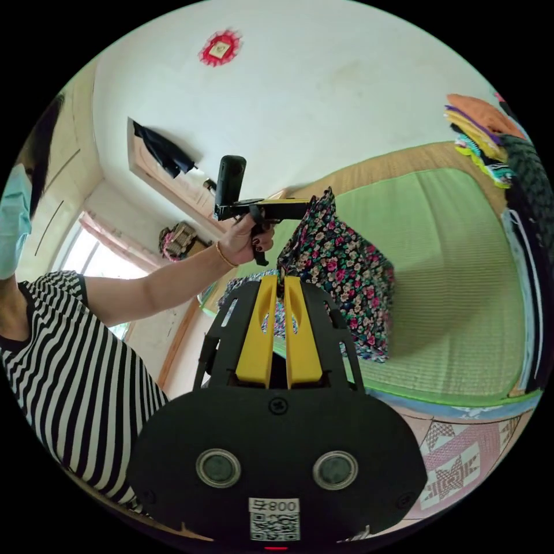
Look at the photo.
Looking through the camera, the surface at (233, 341) is about 2.8 inches away.
The distance from the surface at (315, 369) to the surface at (220, 368) is 1.6 inches.
In camera coordinates, the surface at (220, 368) has a depth of 2.4 inches.
Of the surface at (382, 412) and the surface at (243, 367), the more distant from the viewpoint is the surface at (243, 367).
Relative to the camera, the surface at (262, 358) sits at a depth of 2.6 inches.
The scene depth at the surface at (315, 369) is 2.4 inches.
